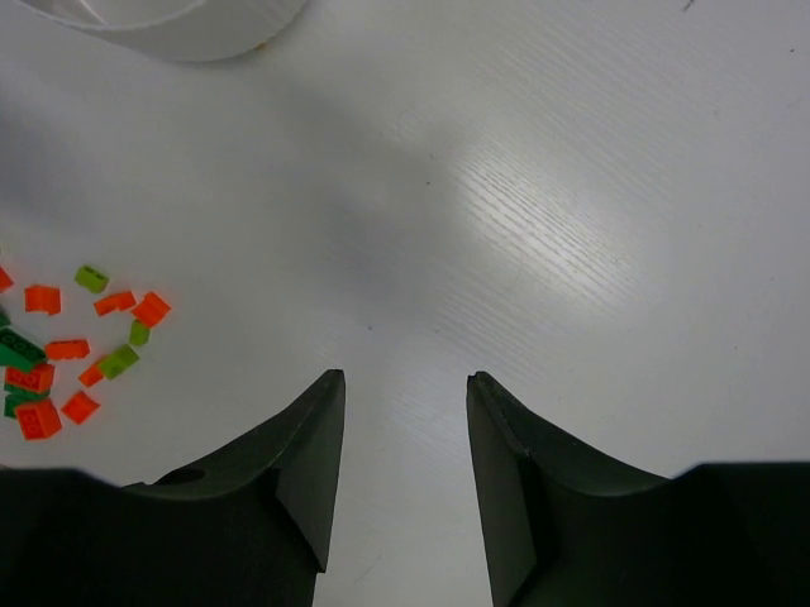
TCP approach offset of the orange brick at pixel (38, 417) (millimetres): 79
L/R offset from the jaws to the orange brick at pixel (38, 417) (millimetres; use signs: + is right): -243
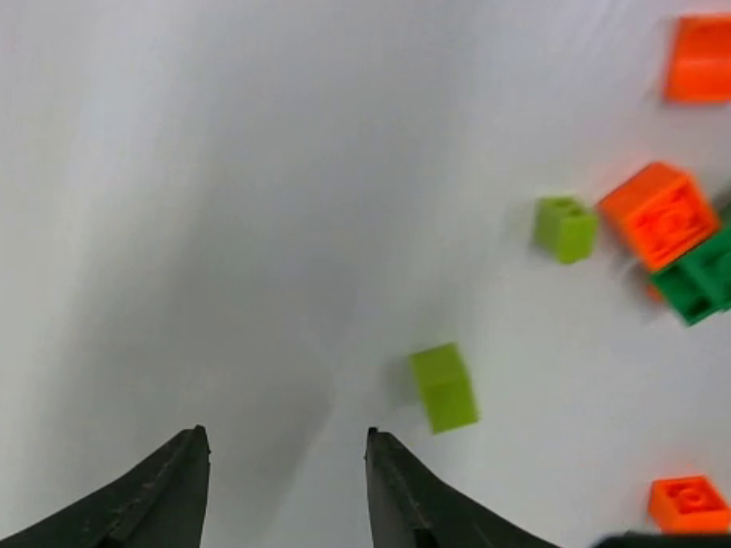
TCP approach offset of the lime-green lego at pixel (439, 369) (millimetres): 20
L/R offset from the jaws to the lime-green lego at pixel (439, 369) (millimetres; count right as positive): 39
